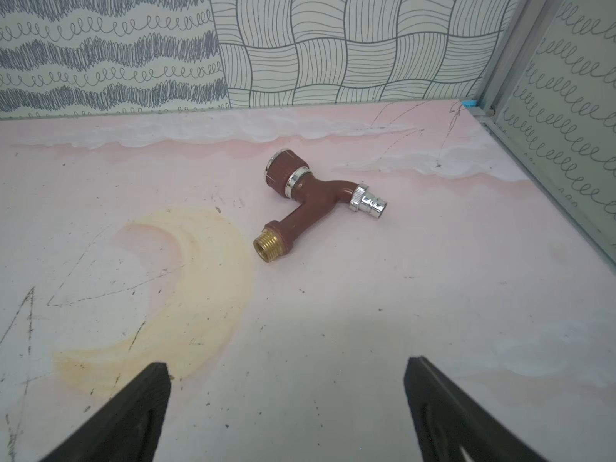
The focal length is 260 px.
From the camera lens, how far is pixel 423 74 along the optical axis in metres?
0.40

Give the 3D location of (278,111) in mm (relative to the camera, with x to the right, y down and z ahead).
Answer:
(-44, -159, 362)

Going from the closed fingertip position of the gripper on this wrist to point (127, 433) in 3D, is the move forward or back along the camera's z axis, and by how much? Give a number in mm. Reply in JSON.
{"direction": "back", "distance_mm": 27}

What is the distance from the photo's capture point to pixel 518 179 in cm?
27.9

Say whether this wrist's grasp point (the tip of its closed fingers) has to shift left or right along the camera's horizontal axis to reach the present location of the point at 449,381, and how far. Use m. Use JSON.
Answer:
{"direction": "right", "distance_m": 0.085}

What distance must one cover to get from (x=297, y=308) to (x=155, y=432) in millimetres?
113

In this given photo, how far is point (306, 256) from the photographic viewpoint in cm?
21.4

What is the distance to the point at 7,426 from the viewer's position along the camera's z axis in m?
0.14

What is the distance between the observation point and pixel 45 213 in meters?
0.23

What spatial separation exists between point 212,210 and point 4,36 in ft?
1.28

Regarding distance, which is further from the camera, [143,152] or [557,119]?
[557,119]

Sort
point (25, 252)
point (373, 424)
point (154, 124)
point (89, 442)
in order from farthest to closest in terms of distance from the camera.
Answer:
point (154, 124) > point (25, 252) > point (373, 424) > point (89, 442)

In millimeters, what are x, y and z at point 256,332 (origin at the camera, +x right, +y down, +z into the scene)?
(-36, 64, 175)

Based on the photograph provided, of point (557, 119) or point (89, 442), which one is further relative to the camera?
point (557, 119)

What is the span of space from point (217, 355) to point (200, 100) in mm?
366

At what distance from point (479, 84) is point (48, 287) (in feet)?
1.89

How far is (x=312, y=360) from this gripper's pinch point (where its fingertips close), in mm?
76

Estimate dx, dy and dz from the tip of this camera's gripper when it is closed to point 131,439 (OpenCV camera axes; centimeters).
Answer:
(-4.4, 0.9, -2.3)

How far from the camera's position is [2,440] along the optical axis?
131mm

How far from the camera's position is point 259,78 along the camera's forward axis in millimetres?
374

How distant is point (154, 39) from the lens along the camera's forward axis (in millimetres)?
325

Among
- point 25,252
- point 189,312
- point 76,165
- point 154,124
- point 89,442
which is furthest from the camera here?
point 154,124

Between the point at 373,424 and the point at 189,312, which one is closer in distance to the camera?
the point at 373,424

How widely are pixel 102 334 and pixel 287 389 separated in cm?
13.2

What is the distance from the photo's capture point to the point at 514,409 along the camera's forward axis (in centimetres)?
15.7

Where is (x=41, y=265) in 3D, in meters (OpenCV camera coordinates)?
(-0.227, 0.027, 0.199)

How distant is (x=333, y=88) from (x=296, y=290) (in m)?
0.32
